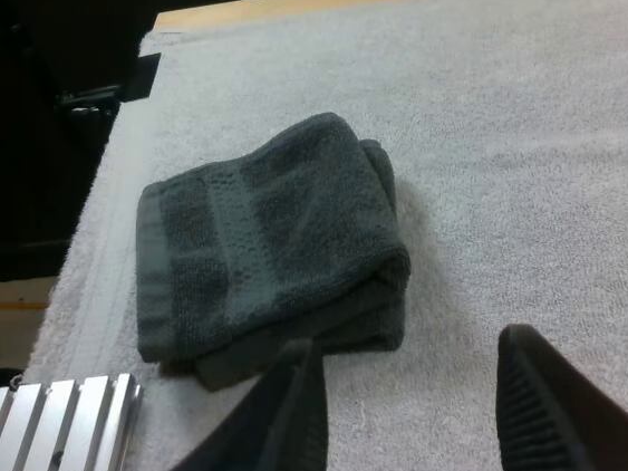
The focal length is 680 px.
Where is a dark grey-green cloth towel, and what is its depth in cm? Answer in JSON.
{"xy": [269, 247], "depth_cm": 39.0}
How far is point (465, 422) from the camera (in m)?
0.321
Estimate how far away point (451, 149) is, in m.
0.468
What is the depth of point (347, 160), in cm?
40.0
